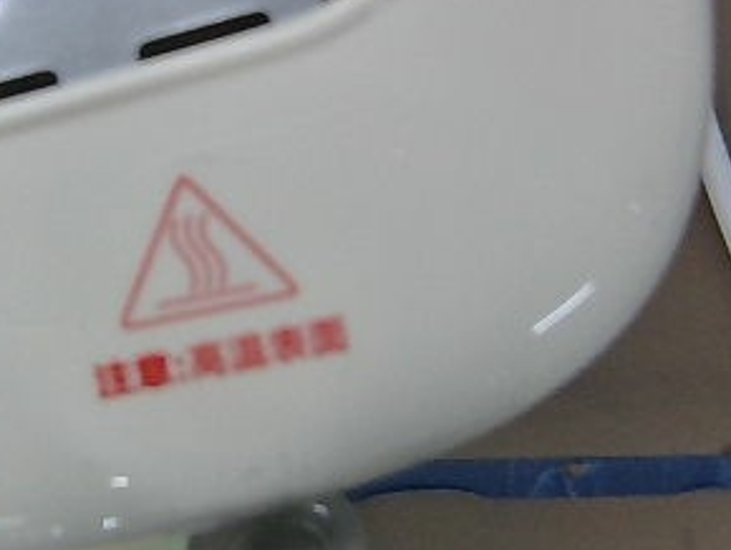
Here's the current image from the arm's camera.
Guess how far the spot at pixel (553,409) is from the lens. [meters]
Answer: 0.285 meters.
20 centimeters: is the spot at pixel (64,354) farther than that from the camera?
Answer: No.
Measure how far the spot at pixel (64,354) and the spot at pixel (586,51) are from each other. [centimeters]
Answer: 5.8 centimeters.
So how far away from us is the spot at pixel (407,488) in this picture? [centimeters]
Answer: 28.4 centimeters.
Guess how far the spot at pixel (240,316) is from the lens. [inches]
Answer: 4.5 inches.
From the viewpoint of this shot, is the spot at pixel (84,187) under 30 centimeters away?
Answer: Yes.
